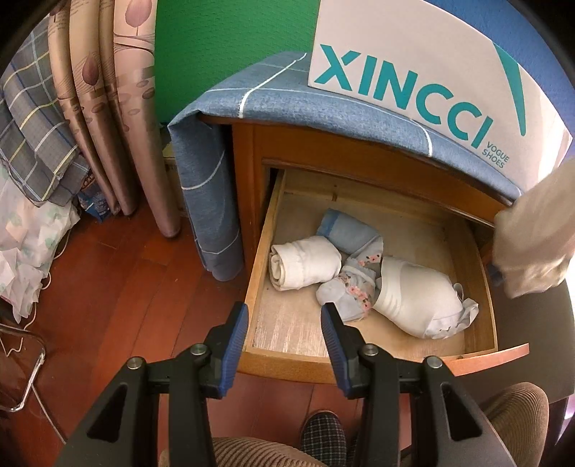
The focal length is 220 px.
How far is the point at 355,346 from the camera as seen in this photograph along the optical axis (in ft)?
0.25

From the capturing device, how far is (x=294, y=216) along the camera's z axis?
1.245 ft

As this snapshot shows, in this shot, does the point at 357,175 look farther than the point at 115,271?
No

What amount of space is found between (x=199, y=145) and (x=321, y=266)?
0.20 meters

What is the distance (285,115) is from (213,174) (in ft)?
0.38

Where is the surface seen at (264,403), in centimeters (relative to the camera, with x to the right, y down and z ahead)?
(-4.5, 36.9, 42.4)

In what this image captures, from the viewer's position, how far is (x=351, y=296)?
27.6 centimetres

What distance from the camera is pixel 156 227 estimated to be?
2.236 feet

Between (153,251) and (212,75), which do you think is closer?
(212,75)

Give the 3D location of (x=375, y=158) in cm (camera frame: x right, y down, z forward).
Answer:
(9.8, -9.5, 21.0)

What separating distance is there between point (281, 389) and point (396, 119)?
0.55 metres

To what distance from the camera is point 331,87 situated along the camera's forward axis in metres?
0.15

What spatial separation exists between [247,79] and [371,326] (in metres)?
0.34

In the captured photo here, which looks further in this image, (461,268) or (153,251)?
(153,251)

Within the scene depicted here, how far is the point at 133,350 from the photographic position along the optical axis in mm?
449

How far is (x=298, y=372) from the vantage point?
0.448ft

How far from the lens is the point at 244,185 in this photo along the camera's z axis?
264 millimetres
